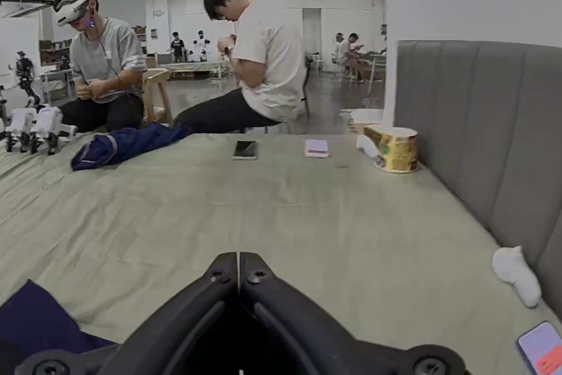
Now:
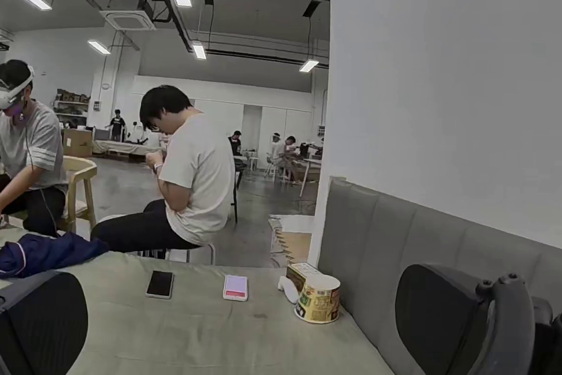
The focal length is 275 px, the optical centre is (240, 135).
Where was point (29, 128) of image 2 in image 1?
[102, 39]
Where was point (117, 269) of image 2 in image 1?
[203, 144]
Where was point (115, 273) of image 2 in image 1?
[202, 147]
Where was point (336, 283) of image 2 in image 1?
[413, 132]
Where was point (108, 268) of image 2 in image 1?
[194, 145]
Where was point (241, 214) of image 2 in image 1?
[313, 110]
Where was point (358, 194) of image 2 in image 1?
[424, 46]
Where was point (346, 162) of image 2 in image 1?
[409, 26]
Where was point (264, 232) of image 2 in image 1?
[336, 125]
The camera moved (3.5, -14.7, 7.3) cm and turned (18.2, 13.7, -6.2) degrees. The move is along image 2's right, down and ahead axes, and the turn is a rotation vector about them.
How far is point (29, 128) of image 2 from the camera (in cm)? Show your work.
Match in image 1: (102, 39)
Lens distortion: too large to triangulate
Estimated depth ≈ 111.1 cm
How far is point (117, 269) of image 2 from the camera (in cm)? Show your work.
Match in image 1: (203, 144)
Lens distortion: too large to triangulate
Estimated depth ≈ 80.6 cm
